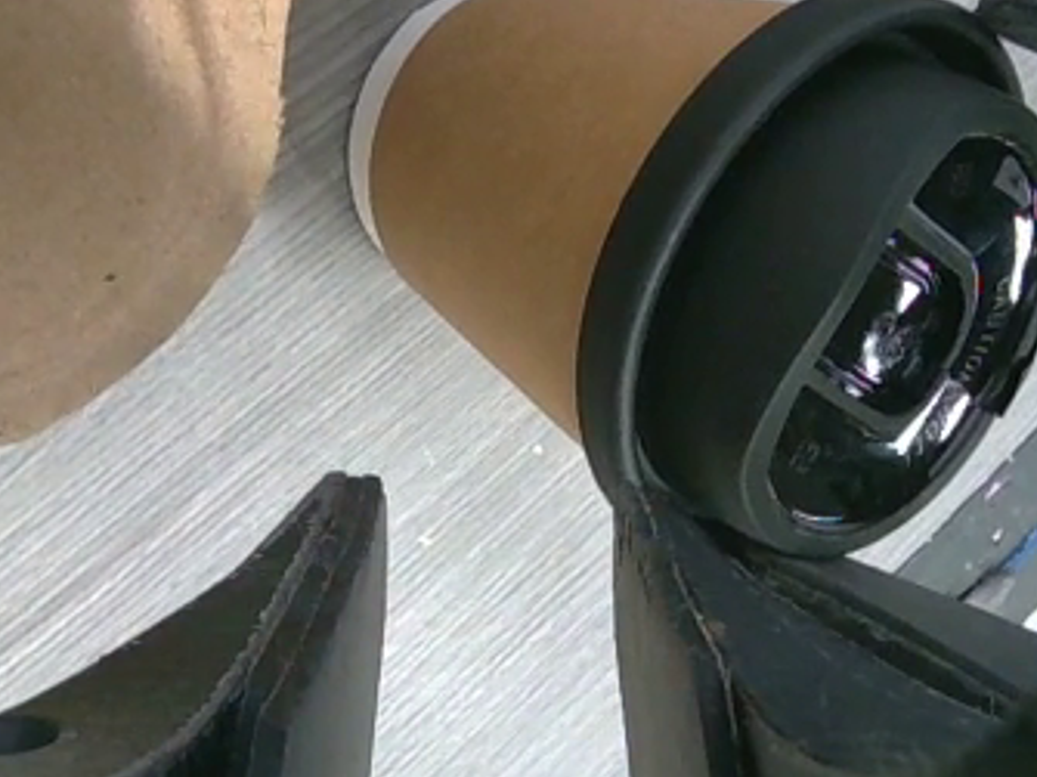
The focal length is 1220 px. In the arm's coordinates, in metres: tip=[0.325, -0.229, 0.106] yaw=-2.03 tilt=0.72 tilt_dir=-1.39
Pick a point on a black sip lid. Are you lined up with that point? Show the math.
Black sip lid: at (846, 205)
Spot straight below the gripper: (196, 257)
Error right in the picture: about 0.043 m
Error up in the picture: about 0.032 m
Picture right, in the arm's axes = (cos(yaw), sin(yaw)) = (cos(-2.03), sin(-2.03)) = (-0.443, -0.896)
Picture up, in the arm's axes = (-sin(yaw), cos(yaw)) = (0.896, -0.443)
Move = error right * picture right + error up * picture up = 0.043 * (-0.443, -0.896) + 0.032 * (0.896, -0.443) = (0.010, -0.053) m
New position = tip + move = (0.325, -0.229) + (0.010, -0.053) = (0.335, -0.282) m
Distance to move = sqrt(0.010^2 + (-0.053)^2) = 0.054 m
Lined up (within 0.02 m)? 0.054 >= 0.02, so no
